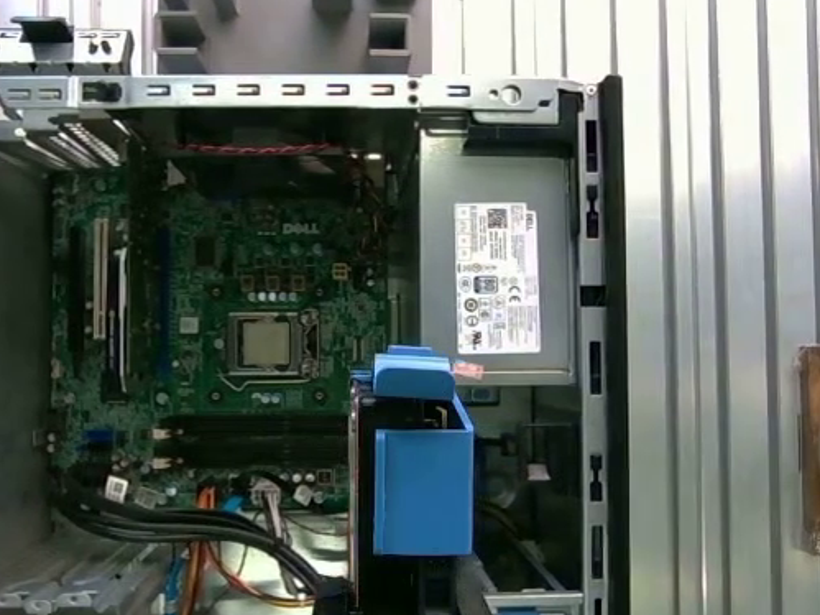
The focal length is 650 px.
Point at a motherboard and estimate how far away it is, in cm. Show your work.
Position in the image: (219, 319)
Edge pixels: (53, 329), (386, 338)
Size in pixels = √((386 − 53)² + (338 − 329)²) = 333 px
Real size ≈ 24.0 cm
Depth = focal length × real size / size in pixels = 650 × 24.0 / 333 = 46.8 cm
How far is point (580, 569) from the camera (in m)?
0.326
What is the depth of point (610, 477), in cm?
32.0
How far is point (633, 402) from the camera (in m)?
0.493
